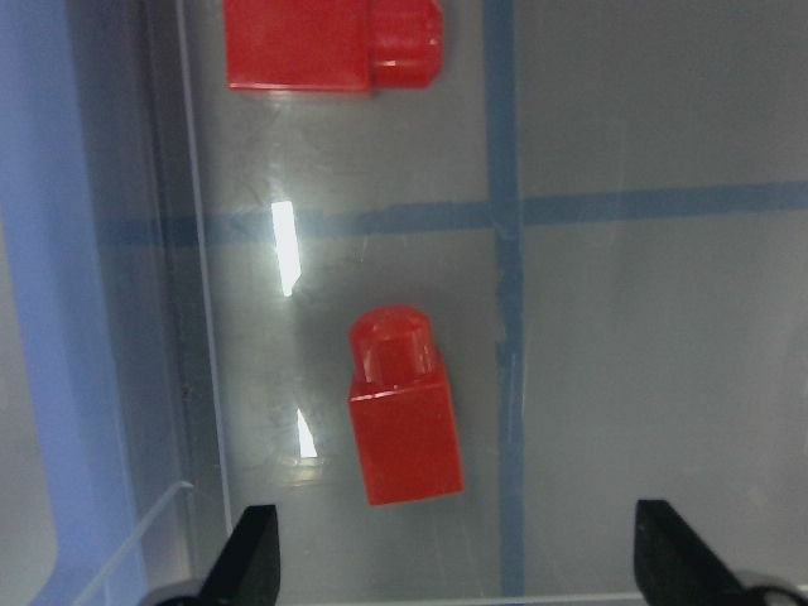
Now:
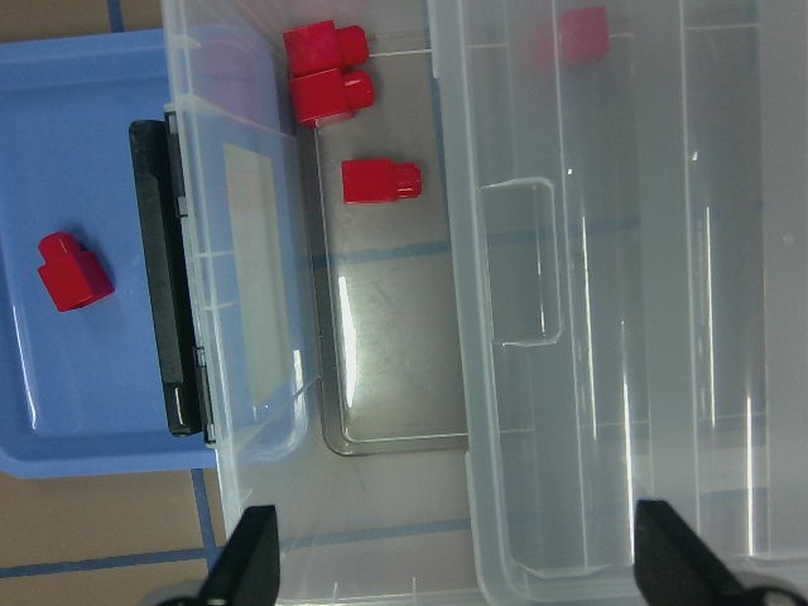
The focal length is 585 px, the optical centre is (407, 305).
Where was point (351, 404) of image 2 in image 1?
hidden
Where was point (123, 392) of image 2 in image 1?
out of view
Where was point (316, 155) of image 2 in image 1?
out of view
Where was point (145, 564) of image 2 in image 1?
out of view
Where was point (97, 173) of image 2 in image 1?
out of view
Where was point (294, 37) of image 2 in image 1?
out of view
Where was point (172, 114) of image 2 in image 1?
out of view
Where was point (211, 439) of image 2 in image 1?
out of view
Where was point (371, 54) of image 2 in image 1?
out of view
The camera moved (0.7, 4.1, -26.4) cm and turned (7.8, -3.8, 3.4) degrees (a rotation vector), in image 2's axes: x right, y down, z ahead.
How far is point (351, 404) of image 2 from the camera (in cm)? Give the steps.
Same point in image 1: hidden, so can't triangulate
Estimated depth ≈ 48.0 cm
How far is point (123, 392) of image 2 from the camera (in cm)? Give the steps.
Same point in image 1: out of view, so can't triangulate
Estimated depth ≈ 48.3 cm
